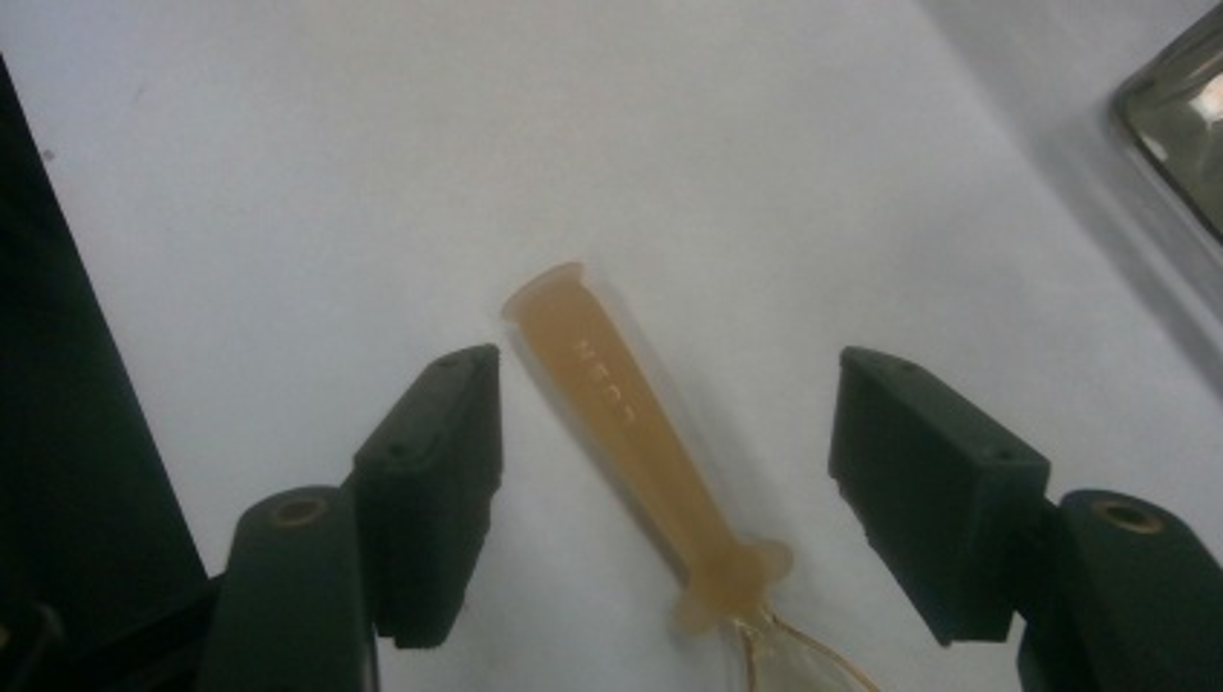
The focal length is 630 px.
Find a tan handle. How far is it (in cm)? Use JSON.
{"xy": [572, 335], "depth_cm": 14.3}
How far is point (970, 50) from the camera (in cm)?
16.2
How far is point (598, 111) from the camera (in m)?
0.16
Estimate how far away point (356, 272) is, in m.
0.15
